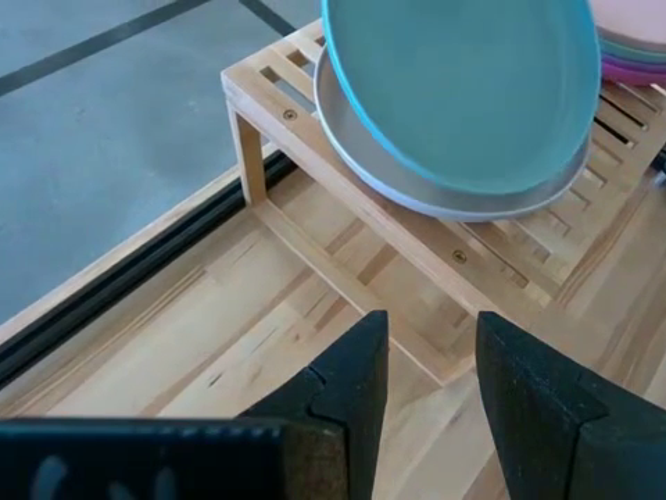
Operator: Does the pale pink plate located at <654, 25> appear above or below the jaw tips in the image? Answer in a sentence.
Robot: The pale pink plate located at <654, 25> appears above the jaw tips in the image.
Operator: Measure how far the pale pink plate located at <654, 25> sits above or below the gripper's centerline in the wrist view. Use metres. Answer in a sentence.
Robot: That's 0.101 metres up, gripper frame.
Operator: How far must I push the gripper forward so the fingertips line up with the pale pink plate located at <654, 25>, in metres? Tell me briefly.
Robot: 0.264 metres along the approach axis.
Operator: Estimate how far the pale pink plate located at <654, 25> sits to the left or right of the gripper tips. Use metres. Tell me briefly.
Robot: Probably 0.175 metres to the right.
